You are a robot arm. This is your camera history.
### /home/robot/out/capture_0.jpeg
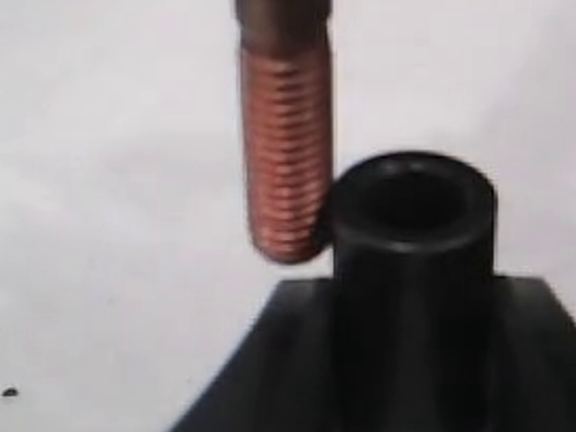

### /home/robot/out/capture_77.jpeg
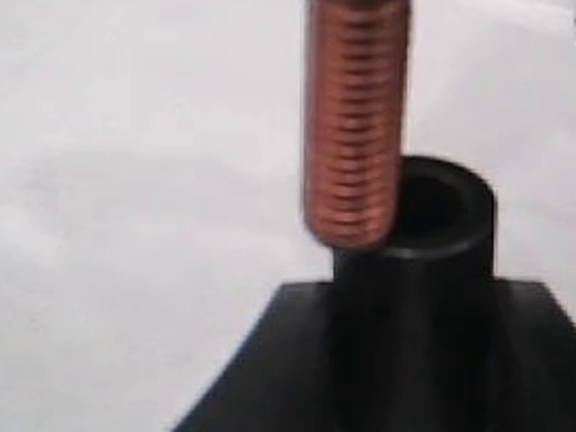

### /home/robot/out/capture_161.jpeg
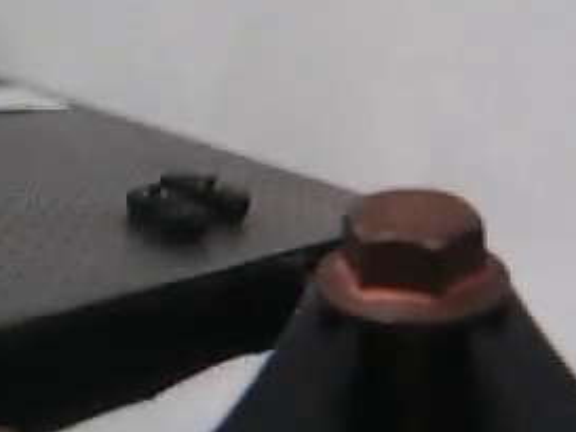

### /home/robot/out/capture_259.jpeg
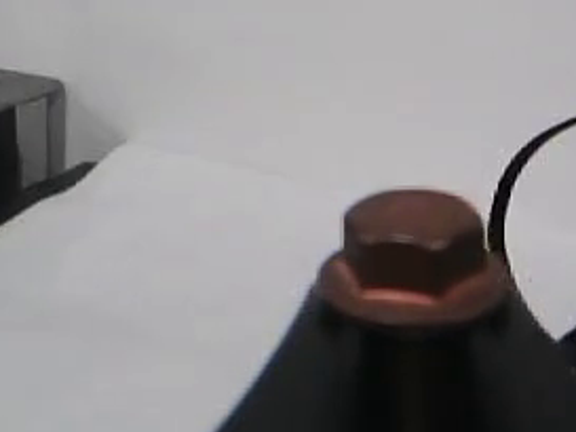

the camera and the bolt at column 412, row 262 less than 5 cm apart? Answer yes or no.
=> No.
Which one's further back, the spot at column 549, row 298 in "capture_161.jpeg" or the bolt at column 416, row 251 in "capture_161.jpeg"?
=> spot at column 549, row 298 in "capture_161.jpeg"
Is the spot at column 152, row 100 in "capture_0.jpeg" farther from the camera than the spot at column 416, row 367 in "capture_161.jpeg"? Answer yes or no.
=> Yes.
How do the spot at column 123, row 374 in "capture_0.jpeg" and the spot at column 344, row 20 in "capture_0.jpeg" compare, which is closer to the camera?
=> spot at column 123, row 374 in "capture_0.jpeg"
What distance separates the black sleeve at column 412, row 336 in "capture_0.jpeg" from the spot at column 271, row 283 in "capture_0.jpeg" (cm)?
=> 25.2
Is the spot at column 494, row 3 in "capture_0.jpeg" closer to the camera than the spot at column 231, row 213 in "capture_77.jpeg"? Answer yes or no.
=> No.
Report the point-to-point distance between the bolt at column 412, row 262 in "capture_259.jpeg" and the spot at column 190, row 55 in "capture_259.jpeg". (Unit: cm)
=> 70.3
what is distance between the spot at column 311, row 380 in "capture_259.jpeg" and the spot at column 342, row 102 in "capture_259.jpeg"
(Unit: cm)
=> 66.8
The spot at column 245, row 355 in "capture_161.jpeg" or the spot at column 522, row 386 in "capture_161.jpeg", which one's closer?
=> spot at column 522, row 386 in "capture_161.jpeg"
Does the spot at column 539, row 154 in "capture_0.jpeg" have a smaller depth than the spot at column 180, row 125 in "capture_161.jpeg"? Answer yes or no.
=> Yes.
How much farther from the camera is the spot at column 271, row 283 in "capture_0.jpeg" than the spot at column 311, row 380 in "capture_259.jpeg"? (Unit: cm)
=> 26.5
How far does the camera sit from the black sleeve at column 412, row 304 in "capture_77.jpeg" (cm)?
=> 10.6
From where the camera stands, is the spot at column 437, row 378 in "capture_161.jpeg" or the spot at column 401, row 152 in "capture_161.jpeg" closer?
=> spot at column 437, row 378 in "capture_161.jpeg"
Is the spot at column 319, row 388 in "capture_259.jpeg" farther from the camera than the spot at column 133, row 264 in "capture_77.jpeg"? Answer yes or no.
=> No.
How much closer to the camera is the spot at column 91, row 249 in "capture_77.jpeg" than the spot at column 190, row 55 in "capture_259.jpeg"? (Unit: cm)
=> 40.7
